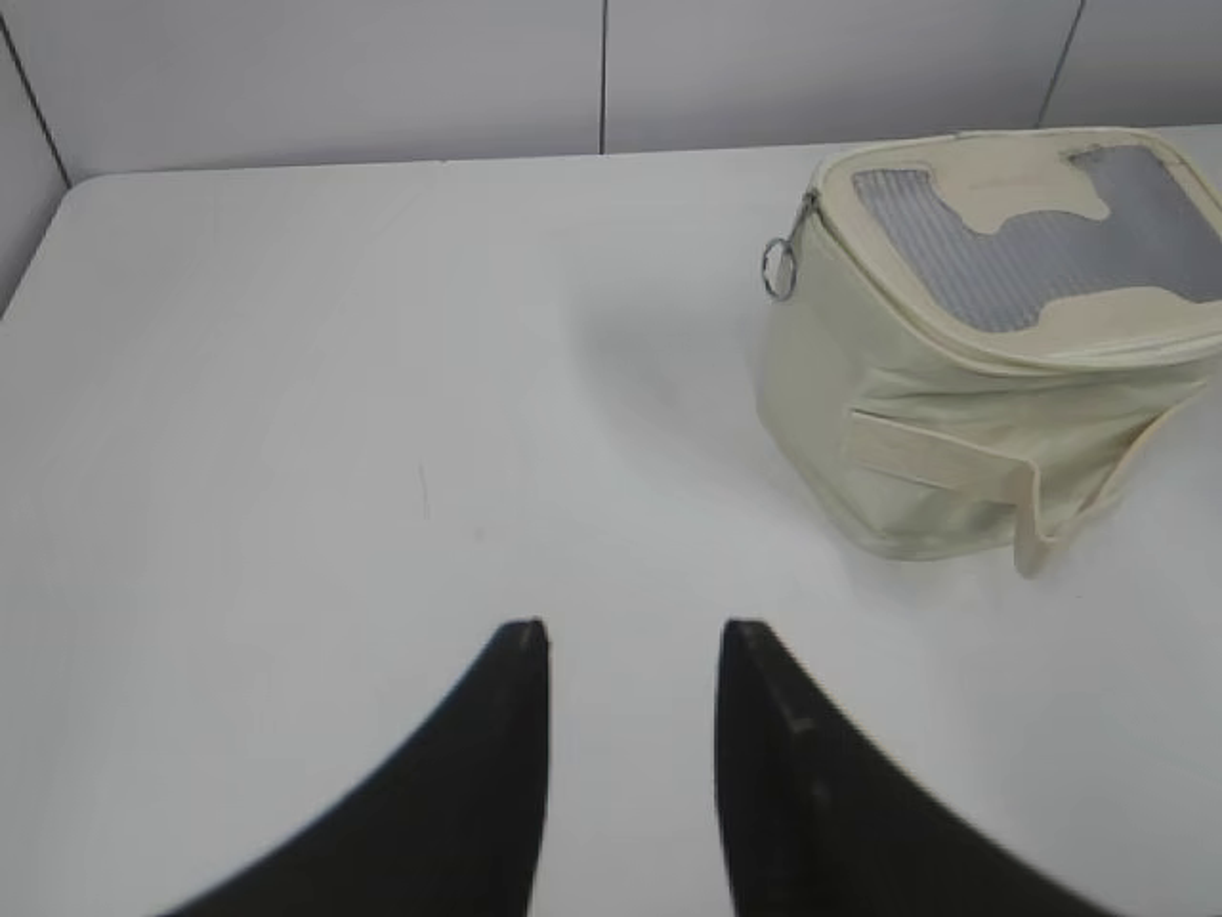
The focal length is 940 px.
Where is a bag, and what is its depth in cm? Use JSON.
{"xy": [999, 310], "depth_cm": 35.8}
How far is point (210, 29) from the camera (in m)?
0.61
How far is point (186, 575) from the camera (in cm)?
42.4
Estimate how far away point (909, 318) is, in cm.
35.7
